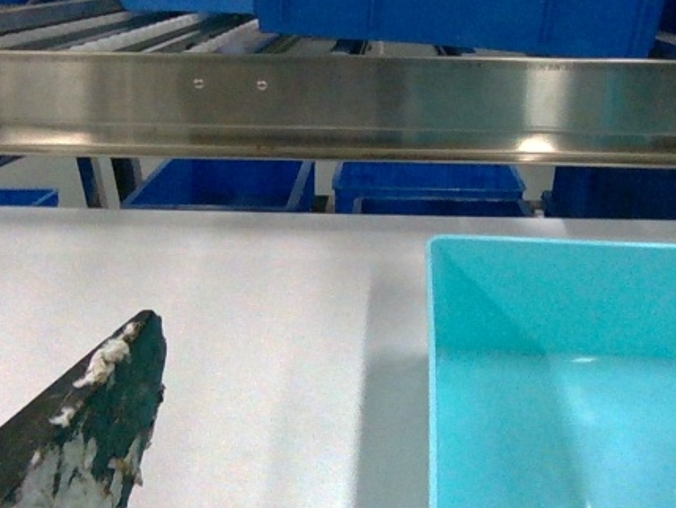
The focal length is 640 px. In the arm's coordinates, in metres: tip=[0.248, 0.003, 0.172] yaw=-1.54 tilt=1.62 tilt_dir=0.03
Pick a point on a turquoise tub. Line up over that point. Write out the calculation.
Turquoise tub: pixel (573, 444)
Where the gripper would land: below the image
Error right in the image ≈ 0.118 m
Error up in the image ≈ 0.204 m
Image right, in the arm's axes = (cos(yaw), sin(yaw)) = (cos(-1.54), sin(-1.54)) = (0.031, -1.000)
Image up, in the arm's axes = (-sin(yaw), cos(yaw)) = (1.000, 0.031)
Move = error right · image right + error up · image up = 0.118 · (0.031, -1.000) + 0.204 · (1.000, 0.031) = (0.208, -0.112) m
Target = tip + move = (0.248, 0.003) + (0.208, -0.112) = (0.456, -0.109) m
Distance to move = √(0.208² + (-0.112)²) = 0.236 m
Already lined up (within 0.02 m)? 0.236 ≥ 0.02, so no
